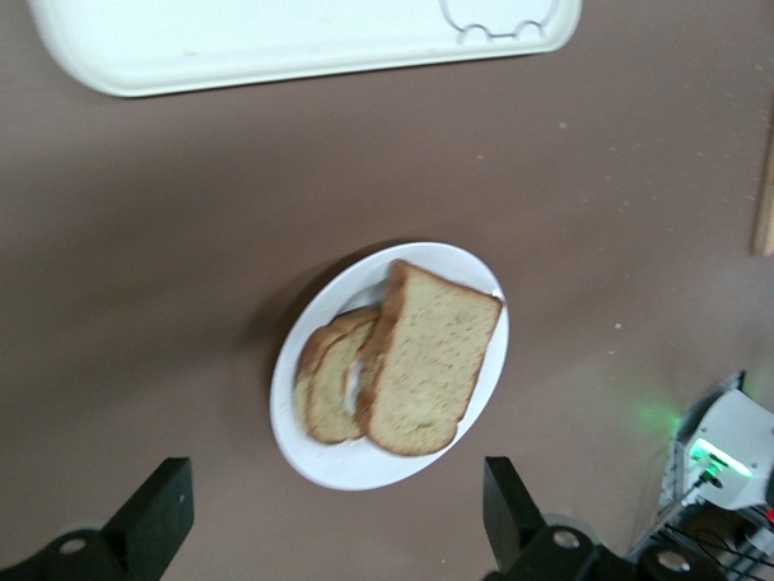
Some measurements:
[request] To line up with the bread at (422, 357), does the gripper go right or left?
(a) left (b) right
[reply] b
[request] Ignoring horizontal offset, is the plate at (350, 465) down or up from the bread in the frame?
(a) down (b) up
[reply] a
